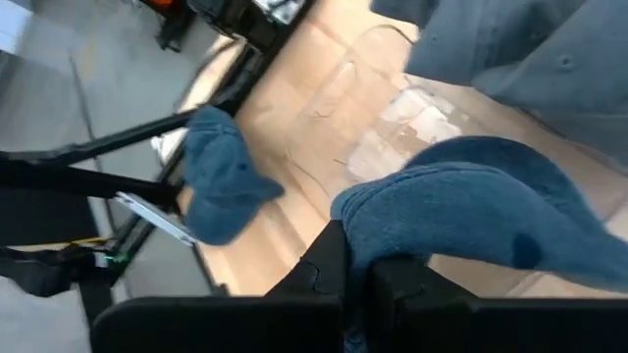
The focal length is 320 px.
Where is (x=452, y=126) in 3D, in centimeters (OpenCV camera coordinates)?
(15.5, -5.9, 35.4)

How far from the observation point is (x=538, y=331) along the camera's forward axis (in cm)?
3.4

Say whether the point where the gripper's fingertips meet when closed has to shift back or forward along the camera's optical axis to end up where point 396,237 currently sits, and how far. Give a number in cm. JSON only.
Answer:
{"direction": "back", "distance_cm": 2.4}

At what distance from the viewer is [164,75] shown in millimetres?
2397

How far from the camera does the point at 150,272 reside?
2080 mm

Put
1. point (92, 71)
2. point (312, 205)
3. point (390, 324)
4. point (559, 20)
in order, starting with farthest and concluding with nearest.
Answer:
point (92, 71), point (312, 205), point (559, 20), point (390, 324)

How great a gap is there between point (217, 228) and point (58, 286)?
0.36 m

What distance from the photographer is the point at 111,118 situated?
2824 mm

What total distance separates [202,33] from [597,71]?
7.956 ft

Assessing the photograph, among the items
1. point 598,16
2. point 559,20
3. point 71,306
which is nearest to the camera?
point 598,16

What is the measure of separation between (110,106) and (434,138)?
329.1 cm

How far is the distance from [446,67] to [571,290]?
22.1cm

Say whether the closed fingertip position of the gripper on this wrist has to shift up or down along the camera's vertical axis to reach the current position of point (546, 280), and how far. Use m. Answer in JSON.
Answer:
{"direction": "down", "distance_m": 0.074}

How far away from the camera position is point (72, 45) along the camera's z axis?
3.82 m

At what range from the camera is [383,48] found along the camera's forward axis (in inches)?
16.84

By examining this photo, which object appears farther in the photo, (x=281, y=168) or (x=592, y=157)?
(x=281, y=168)

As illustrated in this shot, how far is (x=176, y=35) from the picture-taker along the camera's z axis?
2346mm

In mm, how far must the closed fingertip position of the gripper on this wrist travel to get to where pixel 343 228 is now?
16

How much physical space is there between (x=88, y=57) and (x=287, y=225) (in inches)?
161.52

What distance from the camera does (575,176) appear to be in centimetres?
28.1

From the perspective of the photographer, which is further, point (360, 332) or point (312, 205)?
point (312, 205)

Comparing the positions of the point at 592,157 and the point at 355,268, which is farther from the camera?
the point at 592,157

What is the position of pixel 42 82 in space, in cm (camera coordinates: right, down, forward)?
(-372.5, -130.5, 424.9)

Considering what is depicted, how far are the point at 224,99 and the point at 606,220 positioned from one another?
532 mm

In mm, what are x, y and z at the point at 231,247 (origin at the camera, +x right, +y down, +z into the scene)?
(-141, 116, 528)

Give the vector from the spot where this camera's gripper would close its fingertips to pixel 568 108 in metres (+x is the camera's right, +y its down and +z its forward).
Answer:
(0.130, -0.057, 0.064)

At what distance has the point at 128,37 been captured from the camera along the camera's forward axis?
2.92 m
